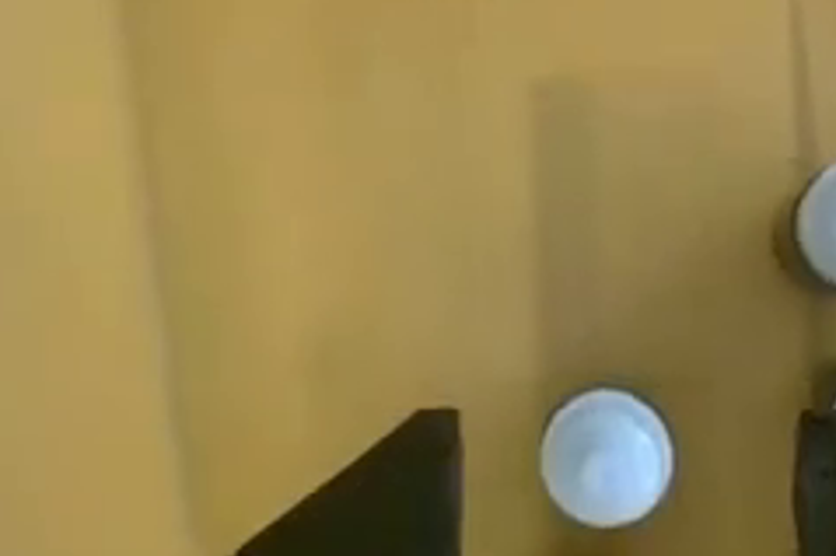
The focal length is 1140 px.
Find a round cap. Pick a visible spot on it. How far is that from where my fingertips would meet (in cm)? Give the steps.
Where the fingertips would meet: at (651, 468), depth: about 10.9 cm
Round cap: at (606, 442), depth: about 14.1 cm
Forward = object depth - fingertip depth = 14.1 - 10.9 = 3.2 cm
Right of the fingertips: about -0.2 cm
Down from the fingertips: about 0.2 cm
Distance = sqrt(forward^2 + right^2 + down^2) = sqrt(3.2^2 + (-0.2)^2 + 0.2^2) = 3.2 cm
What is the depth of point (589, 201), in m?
0.188
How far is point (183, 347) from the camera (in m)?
0.191
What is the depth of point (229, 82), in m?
0.194
